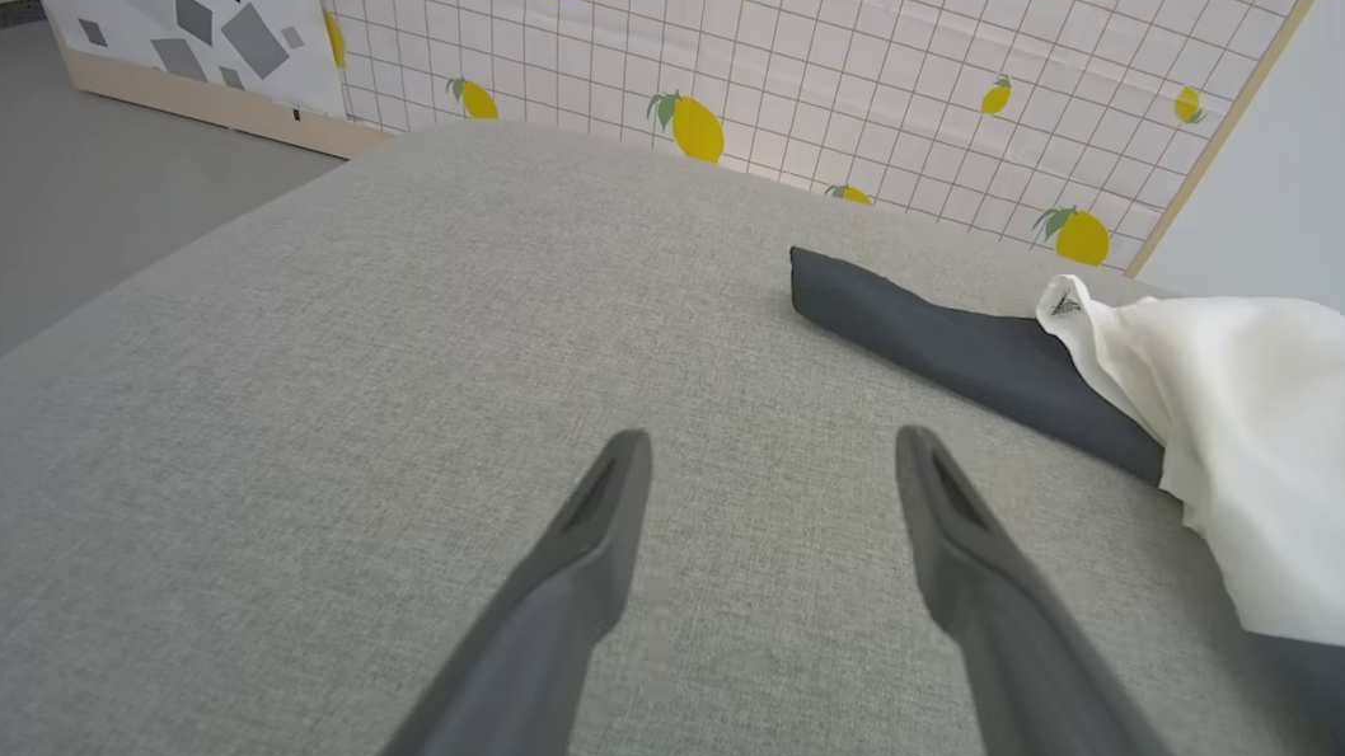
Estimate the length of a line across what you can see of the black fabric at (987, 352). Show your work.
Real size ≈ 16.1 cm
Edge pixels: (790, 259), (1134, 422)
Size in the image = sqrt((1134 - 790)^2 + (422 - 259)^2) = 381 px
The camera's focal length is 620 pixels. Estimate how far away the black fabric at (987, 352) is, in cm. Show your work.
Depth = focal length * real size / size in the image = 620 * 16.1 / 381 = 26.2 cm
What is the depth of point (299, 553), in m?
0.17
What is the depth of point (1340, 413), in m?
0.21
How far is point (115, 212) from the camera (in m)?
0.82
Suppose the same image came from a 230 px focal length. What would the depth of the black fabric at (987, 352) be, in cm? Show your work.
Depth = focal length * real size / size in the image = 230 * 16.1 / 381 = 9.7 cm
